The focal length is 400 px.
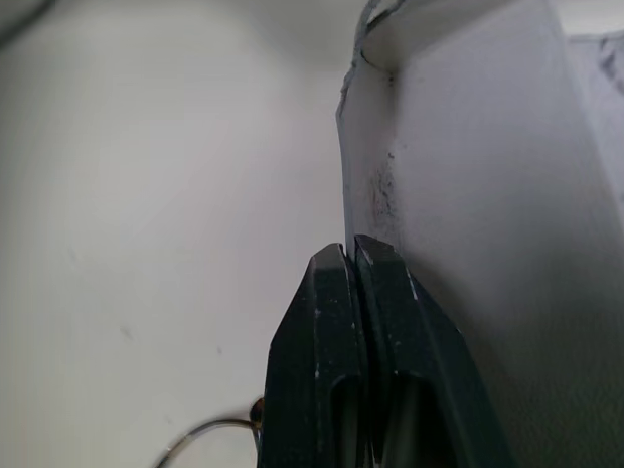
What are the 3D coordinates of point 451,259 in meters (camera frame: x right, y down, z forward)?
(0.036, 0.007, 0.102)

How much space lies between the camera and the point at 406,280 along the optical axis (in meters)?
0.073

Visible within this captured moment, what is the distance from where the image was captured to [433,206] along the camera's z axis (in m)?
0.111

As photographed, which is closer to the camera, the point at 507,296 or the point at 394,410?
the point at 394,410

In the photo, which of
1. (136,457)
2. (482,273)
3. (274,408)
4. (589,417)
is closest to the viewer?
(274,408)

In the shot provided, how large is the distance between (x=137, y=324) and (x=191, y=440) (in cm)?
4.7

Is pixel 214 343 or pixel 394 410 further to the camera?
pixel 214 343

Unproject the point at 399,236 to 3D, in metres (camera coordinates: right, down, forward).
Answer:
(0.023, 0.001, 0.107)

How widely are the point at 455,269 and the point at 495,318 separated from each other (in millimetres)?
15

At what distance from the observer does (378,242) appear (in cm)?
8.7

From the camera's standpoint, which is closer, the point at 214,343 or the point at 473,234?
the point at 473,234

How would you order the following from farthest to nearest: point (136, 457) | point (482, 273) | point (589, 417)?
1. point (136, 457)
2. point (482, 273)
3. point (589, 417)

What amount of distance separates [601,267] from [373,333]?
0.212ft

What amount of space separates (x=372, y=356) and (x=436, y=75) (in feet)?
0.313

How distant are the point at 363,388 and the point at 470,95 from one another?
0.098 meters

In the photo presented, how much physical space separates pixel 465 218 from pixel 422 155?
2.4cm

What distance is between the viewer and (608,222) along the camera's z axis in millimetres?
98

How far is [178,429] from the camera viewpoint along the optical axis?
12.9 centimetres

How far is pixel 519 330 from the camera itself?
9.0 cm

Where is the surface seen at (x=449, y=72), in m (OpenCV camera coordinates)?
(0.043, -0.050, 0.123)

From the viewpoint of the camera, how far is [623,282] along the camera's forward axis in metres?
0.090

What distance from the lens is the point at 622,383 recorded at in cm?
8.0

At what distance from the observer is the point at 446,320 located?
67 millimetres
